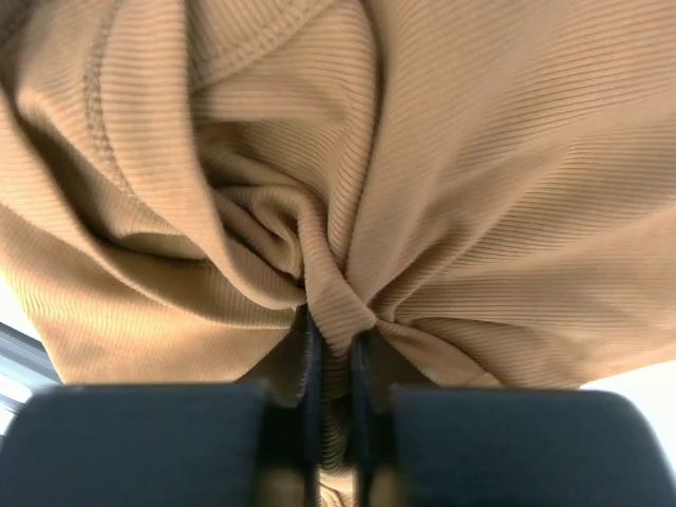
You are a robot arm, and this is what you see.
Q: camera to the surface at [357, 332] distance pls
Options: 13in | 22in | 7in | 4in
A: 4in
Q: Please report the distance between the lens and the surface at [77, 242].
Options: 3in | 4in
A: 4in
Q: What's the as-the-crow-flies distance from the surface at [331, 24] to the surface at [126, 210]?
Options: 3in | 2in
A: 3in
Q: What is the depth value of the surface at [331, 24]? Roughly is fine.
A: 3in
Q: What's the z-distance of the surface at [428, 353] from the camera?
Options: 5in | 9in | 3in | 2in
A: 5in
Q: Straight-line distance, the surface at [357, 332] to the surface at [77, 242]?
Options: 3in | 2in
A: 3in
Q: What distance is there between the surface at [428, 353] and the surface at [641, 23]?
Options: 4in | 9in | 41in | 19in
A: 4in
